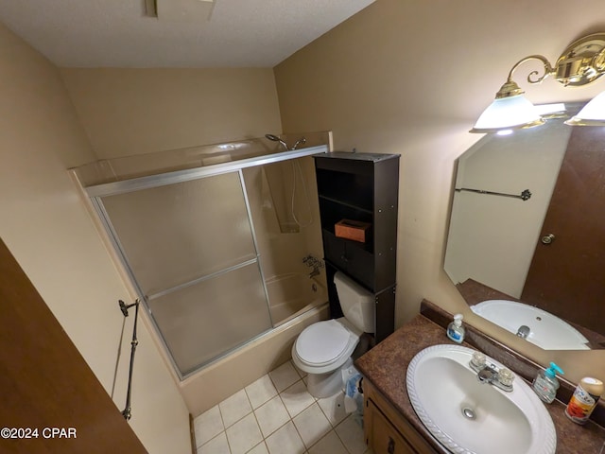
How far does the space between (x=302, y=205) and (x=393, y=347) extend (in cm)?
142

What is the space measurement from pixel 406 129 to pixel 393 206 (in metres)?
0.40

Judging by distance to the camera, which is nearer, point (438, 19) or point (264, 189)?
point (438, 19)

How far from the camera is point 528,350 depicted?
0.99 meters

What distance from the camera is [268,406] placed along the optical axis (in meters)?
1.76

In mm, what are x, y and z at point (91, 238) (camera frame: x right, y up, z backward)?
(-992, -55, -1112)

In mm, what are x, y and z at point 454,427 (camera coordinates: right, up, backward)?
(595, -785, -930)

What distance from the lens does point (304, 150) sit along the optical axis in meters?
1.62

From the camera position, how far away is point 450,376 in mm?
1097

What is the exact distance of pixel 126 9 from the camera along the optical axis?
894 millimetres

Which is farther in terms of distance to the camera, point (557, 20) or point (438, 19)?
point (438, 19)

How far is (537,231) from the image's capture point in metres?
0.88

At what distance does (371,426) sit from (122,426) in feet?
3.87

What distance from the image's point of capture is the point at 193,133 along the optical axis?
188 cm

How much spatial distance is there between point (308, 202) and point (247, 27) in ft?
4.22

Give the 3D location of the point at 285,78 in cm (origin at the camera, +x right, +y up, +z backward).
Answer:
(-14, 120, -191)

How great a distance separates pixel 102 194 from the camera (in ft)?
3.87

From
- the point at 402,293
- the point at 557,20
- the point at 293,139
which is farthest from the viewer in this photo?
the point at 293,139

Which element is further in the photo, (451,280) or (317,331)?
(317,331)

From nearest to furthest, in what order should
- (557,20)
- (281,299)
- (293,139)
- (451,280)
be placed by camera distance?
(557,20)
(451,280)
(293,139)
(281,299)

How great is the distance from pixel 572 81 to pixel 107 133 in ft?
7.62

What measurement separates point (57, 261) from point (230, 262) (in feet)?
4.42

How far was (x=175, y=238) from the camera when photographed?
1908 mm
